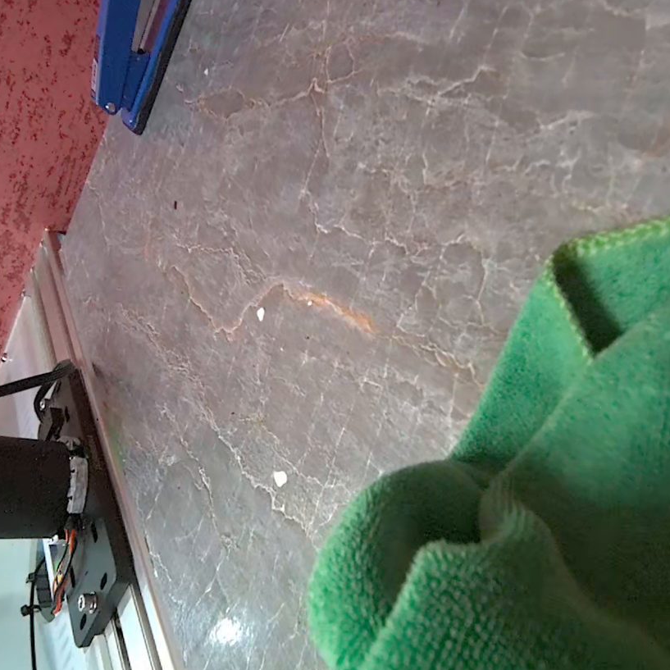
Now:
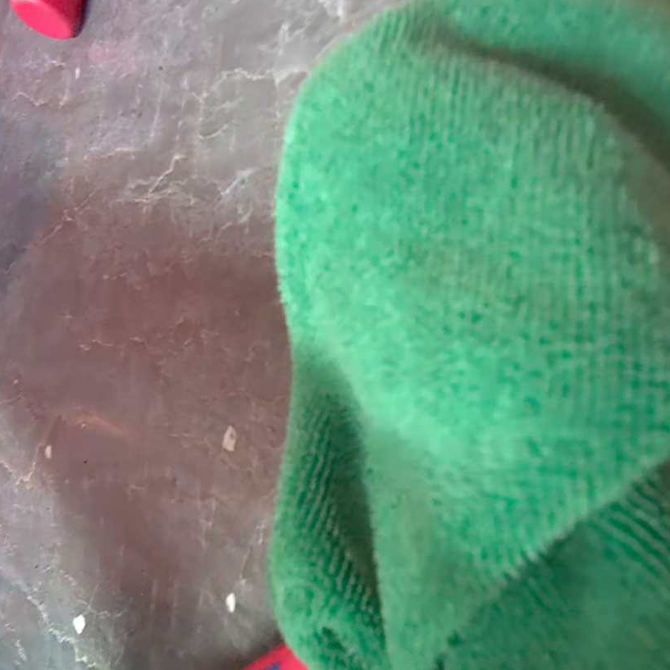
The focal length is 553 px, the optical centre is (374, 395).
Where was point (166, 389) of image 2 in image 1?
[426, 302]
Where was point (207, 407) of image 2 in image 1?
[477, 335]
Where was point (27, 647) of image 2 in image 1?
[213, 478]
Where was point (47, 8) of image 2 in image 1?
out of view
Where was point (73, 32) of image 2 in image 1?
out of view
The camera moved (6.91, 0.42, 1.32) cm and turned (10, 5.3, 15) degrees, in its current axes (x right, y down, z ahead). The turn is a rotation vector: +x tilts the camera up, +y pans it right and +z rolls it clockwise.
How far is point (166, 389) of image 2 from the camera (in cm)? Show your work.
Same point in image 1: (426, 302)
Lens distortion: small
Without the rotation = (426, 302) rotated by (-10, -5.3, -15) degrees = (362, 395)
Disparity in x = 362 − 166 = 196 px
Pixels from centre = 362 − 374 = -12 px
Depth = (focal length × move right − pixels from centre × move ahead) ÷ disparity = (553 × 6.91 − (-12) × 1.32) ÷ 196 = (3821.23 − (-15.84)) ÷ 196 = 3837.07 ÷ 196 = 19.6 cm
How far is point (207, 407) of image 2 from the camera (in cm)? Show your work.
Same point in image 1: (477, 335)
Lens distortion: small
Without the rotation = (477, 335) rotated by (-10, -5.3, -15) degrees = (419, 413)
Disparity in x = 419 − 207 = 212 px
Pixels from centre = 419 − 374 = 45 px
Depth = (focal length × move right − pixels from centre × move ahead) ÷ disparity = (553 × 6.91 − 45 × 1.32) ÷ 212 = (3821.23 − 59.4) ÷ 212 = 3761.83 ÷ 212 = 17.7 cm
